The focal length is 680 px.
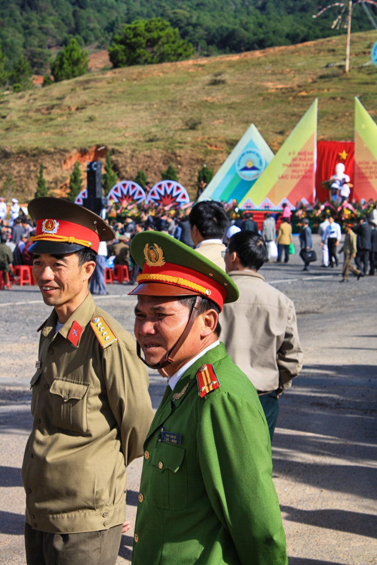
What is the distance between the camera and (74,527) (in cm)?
234

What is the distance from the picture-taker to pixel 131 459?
2633mm

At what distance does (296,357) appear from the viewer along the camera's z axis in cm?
385

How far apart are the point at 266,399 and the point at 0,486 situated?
2091mm

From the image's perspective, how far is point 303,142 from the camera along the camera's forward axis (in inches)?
1194

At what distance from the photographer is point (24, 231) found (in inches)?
742

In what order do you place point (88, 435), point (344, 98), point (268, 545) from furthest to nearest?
point (344, 98), point (88, 435), point (268, 545)

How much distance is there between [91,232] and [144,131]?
61883 millimetres

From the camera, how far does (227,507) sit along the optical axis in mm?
1619

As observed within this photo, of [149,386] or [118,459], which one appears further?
[149,386]

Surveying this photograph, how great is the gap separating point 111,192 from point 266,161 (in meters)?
7.55

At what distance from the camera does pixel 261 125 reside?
60.0 m

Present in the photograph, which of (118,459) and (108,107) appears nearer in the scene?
(118,459)

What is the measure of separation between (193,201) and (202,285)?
108 feet

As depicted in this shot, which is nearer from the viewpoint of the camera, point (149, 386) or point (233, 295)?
point (233, 295)

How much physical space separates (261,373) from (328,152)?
3194 cm

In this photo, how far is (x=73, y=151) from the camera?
59344 millimetres

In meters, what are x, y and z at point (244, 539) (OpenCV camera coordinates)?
(0.13, 0.61, 1.61)

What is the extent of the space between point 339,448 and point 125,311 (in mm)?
7837

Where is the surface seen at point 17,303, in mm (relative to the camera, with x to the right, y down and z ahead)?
(-3558, 436, 14070)

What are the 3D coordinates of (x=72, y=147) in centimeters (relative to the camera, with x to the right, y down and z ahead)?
(-1021, -1181, 5928)

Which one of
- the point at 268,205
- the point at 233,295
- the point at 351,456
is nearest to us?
the point at 233,295

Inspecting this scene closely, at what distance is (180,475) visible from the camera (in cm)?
171
